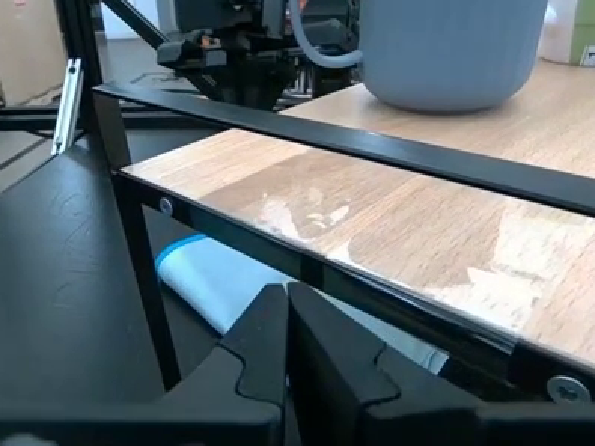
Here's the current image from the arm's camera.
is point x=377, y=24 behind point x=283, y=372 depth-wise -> yes
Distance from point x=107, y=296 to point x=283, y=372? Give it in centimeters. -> 32.0 cm
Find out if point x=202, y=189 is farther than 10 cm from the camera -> yes
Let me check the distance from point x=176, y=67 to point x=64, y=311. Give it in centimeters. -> 24.8 cm
